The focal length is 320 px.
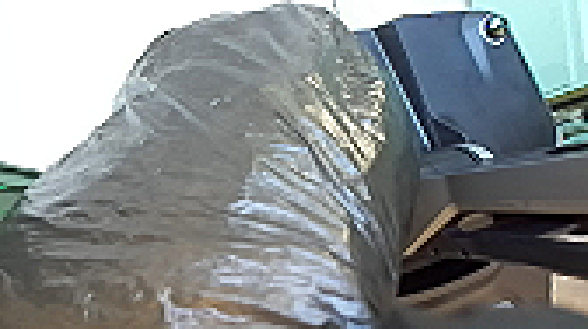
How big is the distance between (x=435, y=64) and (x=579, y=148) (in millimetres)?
388

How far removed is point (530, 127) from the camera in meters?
0.54

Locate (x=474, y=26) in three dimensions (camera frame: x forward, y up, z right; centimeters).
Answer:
(57.4, 25.1, 32.7)

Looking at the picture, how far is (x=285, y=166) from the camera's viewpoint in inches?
5.27

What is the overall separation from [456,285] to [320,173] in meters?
0.39

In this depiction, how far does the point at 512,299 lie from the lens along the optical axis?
1.489ft

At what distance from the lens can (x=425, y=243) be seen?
0.983 ft

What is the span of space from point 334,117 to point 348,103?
0.01m

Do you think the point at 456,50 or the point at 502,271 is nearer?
the point at 502,271

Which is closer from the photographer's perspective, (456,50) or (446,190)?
(446,190)

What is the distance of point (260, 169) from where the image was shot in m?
0.13

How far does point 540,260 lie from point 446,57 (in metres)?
0.44

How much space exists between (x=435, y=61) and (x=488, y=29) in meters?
0.12

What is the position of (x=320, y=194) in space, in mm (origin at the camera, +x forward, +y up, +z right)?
(130, -12, 11)

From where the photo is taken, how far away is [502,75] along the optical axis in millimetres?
566

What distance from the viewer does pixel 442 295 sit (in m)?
0.42

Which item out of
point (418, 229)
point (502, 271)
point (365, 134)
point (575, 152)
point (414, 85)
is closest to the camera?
point (365, 134)

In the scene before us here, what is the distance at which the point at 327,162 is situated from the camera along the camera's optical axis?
13.8cm

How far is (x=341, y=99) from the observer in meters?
0.16

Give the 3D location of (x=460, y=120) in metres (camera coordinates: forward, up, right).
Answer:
(0.520, 0.072, 0.273)

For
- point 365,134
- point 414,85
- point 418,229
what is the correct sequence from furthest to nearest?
point 414,85 > point 418,229 > point 365,134

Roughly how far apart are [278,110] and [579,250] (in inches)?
7.83

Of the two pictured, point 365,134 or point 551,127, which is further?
point 551,127
